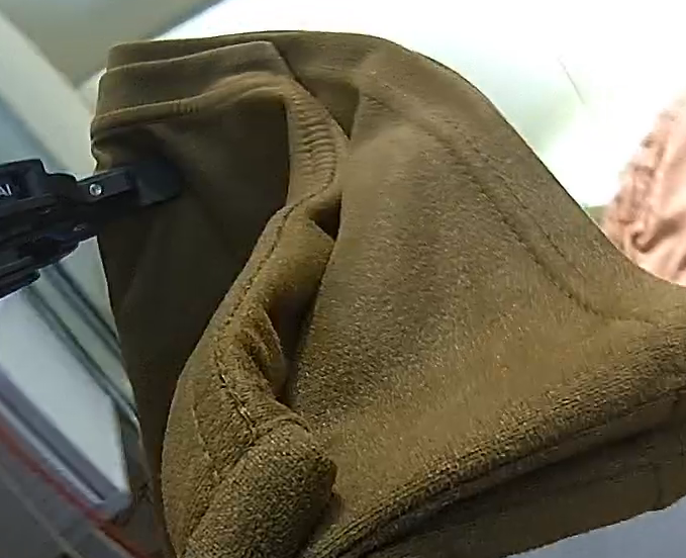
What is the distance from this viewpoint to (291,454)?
0.089m

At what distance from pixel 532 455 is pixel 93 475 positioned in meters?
0.399

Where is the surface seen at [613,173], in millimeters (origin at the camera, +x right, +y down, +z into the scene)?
(292, -123, 639)

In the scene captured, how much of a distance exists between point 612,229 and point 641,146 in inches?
5.90

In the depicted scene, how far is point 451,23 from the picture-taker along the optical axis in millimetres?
894

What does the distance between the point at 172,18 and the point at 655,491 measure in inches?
32.46

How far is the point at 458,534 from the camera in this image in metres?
0.092

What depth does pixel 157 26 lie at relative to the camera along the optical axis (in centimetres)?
76.8

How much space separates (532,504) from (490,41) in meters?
0.936

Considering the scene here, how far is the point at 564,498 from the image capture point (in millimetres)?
96

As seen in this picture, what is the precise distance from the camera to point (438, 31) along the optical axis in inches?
34.99

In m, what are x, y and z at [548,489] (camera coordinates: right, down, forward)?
(0.034, 0.033, 0.095)

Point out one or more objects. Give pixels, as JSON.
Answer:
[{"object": "small brown fleece garment", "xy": [413, 321]}]

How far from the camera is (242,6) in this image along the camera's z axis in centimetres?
81.0

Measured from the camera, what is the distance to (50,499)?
0.400 meters
